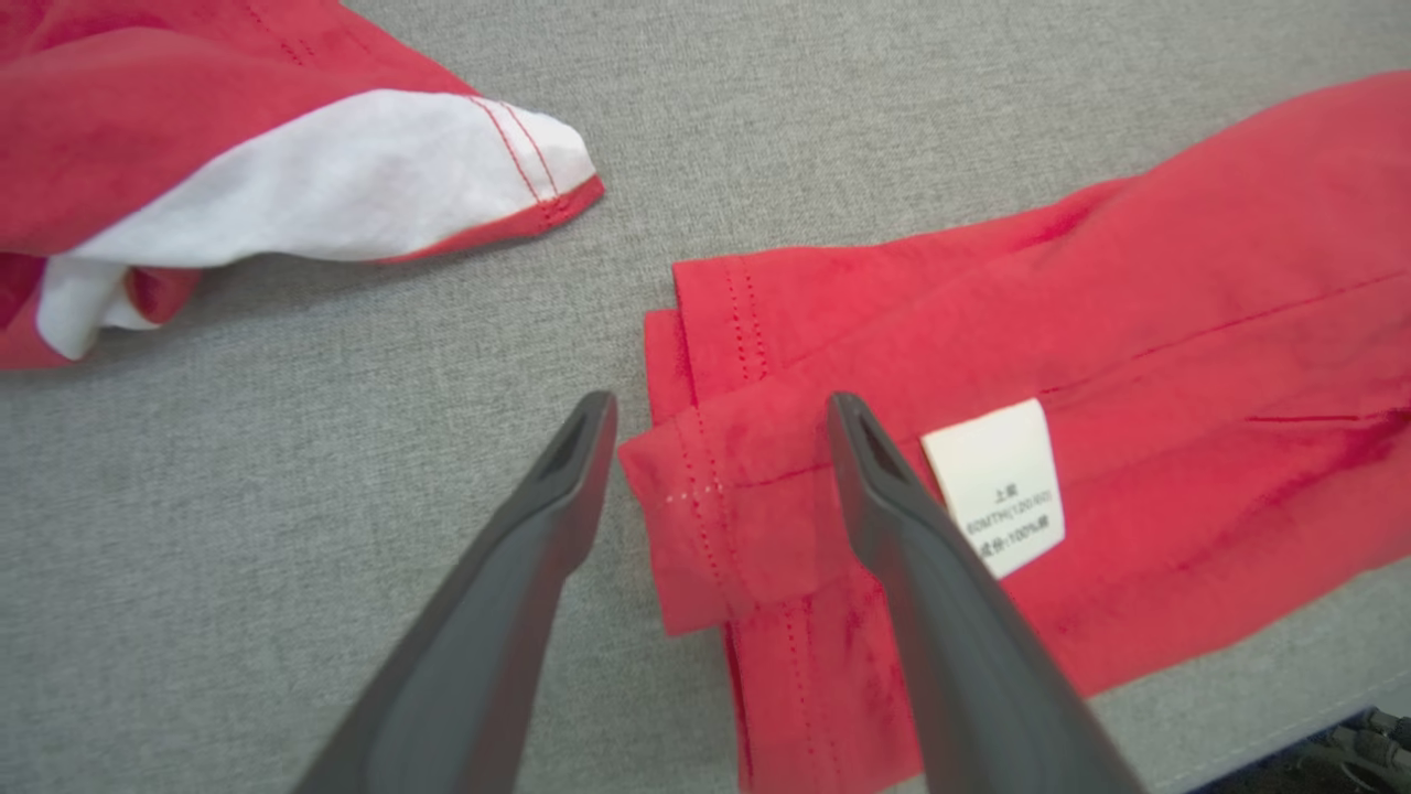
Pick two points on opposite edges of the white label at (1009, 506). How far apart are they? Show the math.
True span ~ 3.2 cm
Edge pixels: (979, 417), (1029, 562)
Span in the image = sqrt((1029 - 979)**2 + (562 - 417)**2) = 153 px
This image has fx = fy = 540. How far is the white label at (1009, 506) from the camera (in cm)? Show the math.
Depth = focal length * true span / span in the image = 540 * 3.2 / 153 = 11.3 cm
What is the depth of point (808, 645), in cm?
11.4
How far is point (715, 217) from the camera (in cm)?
15.0
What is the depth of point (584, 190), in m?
0.145
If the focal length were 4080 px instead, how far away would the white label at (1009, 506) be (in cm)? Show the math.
Depth = focal length * true span / span in the image = 4080 * 3.2 / 153 = 85.3 cm
